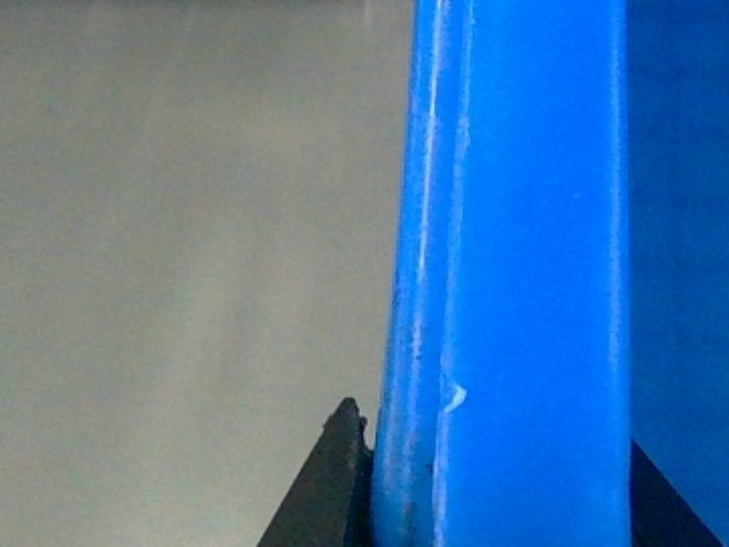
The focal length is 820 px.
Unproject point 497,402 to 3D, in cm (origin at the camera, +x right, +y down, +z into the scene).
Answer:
(1.1, 1.1, 6.8)

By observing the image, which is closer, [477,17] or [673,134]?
[477,17]

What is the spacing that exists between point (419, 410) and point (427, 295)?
10 mm

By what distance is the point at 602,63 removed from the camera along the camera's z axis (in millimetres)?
74

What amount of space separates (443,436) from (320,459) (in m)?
0.017

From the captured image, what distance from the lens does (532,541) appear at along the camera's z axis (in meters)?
0.065

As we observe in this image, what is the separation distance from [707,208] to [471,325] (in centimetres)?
19.0

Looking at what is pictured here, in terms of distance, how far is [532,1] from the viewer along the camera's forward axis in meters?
0.077

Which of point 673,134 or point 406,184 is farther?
point 673,134

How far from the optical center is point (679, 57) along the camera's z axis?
0.248 m

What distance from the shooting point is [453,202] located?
74mm

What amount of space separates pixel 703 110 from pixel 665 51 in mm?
23

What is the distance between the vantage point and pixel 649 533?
0.246 feet

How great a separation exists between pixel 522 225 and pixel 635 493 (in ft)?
0.098

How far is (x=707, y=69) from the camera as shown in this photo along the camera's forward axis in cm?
24.5

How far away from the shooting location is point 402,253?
0.256 ft

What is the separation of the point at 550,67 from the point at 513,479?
37 mm

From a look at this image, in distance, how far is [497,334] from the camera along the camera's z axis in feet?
0.229

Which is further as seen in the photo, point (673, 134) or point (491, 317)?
point (673, 134)

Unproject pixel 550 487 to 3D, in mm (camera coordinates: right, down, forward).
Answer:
(15, 17, 66)

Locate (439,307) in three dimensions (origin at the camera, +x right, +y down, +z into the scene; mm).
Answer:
(7, 3, 73)
